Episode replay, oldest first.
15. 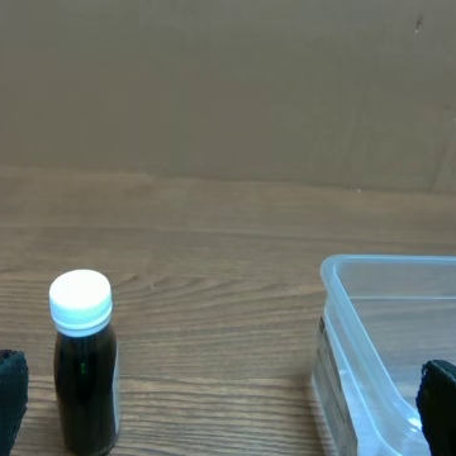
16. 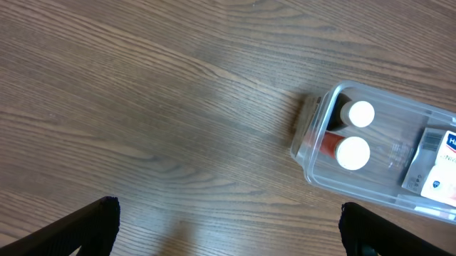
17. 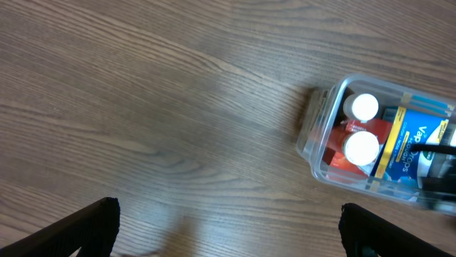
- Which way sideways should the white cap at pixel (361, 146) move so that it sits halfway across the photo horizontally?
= left
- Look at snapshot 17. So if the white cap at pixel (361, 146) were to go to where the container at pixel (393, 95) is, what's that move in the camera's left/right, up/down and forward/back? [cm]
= 7.1 right, 5.9 up and 5.3 forward
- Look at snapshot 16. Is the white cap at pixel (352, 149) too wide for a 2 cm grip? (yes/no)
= Yes
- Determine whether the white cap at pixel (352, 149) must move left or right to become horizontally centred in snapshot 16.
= left
